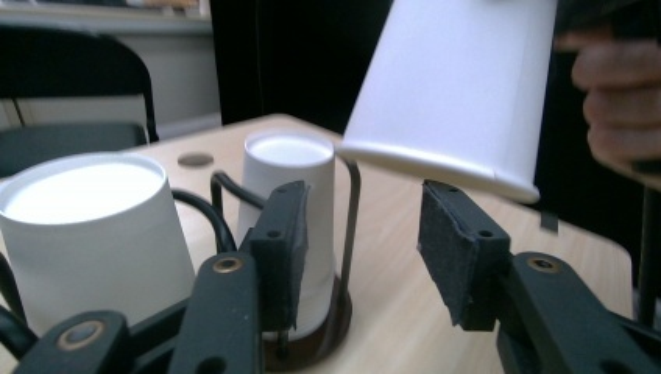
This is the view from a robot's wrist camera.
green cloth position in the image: not in the image
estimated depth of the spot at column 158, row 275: 0.137 meters
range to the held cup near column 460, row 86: 0.116 meters
